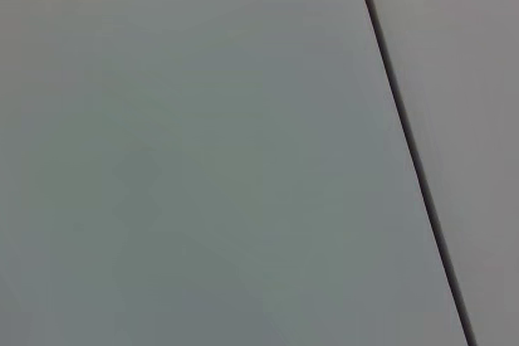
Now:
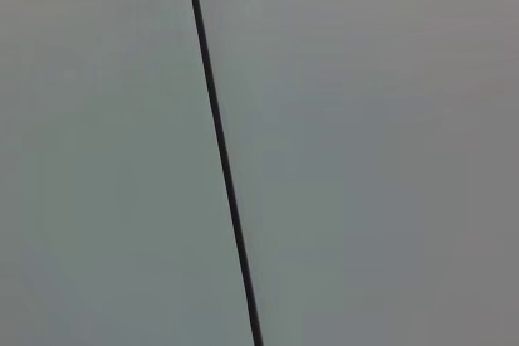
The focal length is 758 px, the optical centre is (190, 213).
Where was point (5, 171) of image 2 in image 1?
[176, 80]
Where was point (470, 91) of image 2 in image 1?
out of view
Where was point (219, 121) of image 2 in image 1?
[374, 14]
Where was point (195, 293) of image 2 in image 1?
[367, 179]
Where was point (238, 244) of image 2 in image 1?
[404, 130]
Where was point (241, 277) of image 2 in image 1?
[411, 160]
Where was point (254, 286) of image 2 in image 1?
[424, 168]
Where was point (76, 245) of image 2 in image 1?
[249, 143]
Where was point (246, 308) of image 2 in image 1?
[419, 189]
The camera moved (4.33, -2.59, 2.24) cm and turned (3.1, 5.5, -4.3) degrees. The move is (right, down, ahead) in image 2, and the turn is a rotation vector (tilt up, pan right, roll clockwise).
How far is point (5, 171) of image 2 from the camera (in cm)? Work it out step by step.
Match in image 1: (176, 80)
Lens distortion: small
With the camera's turn undone = (176, 80) rotated by (-3.1, -5.5, 4.3) degrees = (112, 118)
Shift in x = 112 - 5 = 107 px
Pixels from centre = 112 - 190 = -78 px
Depth = (focal length * move right - pixels from centre * move ahead) / shift = (758 * 4.33 - (-78) * 2.24) / 107 = (3282.14 - (-174.72)) / 107 = 3456.86 / 107 = 32.3 cm
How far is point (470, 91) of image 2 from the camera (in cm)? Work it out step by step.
Match in image 1: out of view, so can't triangulate
Depth by eye ~ 34.4 cm
